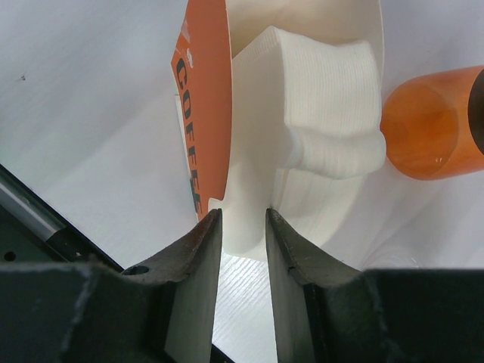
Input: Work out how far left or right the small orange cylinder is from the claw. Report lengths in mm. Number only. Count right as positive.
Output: 135
